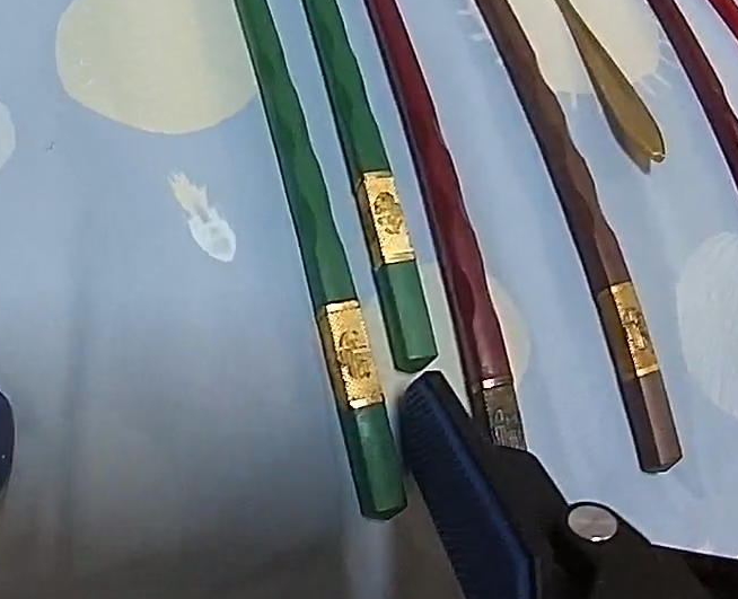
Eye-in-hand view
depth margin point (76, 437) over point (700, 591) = 4 centimetres
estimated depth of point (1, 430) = 10 centimetres
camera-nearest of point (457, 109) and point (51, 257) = Point (51, 257)
